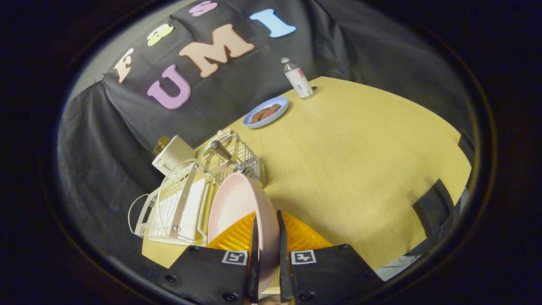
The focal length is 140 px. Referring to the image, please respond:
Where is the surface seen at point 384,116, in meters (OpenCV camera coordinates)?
(0.258, -0.099, 0.241)

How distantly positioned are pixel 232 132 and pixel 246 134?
0.430 feet

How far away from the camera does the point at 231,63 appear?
0.613 meters

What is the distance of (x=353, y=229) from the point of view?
13.6cm

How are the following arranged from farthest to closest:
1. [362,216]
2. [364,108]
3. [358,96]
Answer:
[358,96] > [364,108] > [362,216]

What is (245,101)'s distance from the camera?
2.545ft

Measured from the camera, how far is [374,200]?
14.9 cm

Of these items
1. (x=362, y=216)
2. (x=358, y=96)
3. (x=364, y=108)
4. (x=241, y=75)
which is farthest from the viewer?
(x=241, y=75)

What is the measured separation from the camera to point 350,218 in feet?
0.496

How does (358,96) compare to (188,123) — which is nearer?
(358,96)

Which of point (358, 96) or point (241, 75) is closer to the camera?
point (358, 96)

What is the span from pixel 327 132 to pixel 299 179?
143 millimetres

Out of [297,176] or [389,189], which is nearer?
[389,189]

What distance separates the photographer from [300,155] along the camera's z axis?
0.291 metres

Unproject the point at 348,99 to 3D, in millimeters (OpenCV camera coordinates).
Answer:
(232, -184, 356)

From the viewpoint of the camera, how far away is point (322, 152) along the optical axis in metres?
0.266

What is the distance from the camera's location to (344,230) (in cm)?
14.2

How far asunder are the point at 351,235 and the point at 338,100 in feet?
1.339

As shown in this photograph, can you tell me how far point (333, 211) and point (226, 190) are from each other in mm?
176

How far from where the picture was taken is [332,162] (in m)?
0.237

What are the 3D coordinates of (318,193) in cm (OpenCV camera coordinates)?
(7.5, 7.2, 20.8)

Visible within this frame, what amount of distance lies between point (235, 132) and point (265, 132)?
193 mm

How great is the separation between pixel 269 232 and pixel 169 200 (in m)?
0.569
